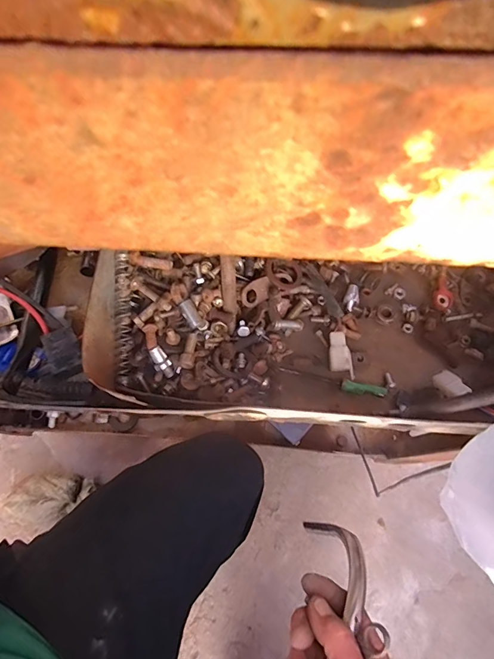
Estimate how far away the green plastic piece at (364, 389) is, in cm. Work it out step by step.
Opposite edges: (341, 385), (387, 394)
Real size ~ 3.7 cm
Size in the image = sqrt((387 - 341)**2 + (394 - 385)**2) = 47 px
Focal length ~ 410 px
Depth = focal length * real size / size in the image = 410 * 3.7 / 47 = 32.3 cm
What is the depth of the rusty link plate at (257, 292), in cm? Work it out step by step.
Opposite edges: (241, 301), (270, 283)
Real size ~ 2.9 cm
Size in the image = sqrt((270 - 241)**2 + (301 - 283)**2) = 34 px
Depth = focal length * real size / size in the image = 410 * 2.9 / 34 = 35.0 cm
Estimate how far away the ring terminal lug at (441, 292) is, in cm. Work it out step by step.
Opposite edges: (445, 277), (437, 309)
Real size ~ 2.8 cm
Size in the image = sqrt((445 - 437)**2 + (309 - 277)**2) = 33 px
Depth = focal length * real size / size in the image = 410 * 2.8 / 33 = 34.8 cm
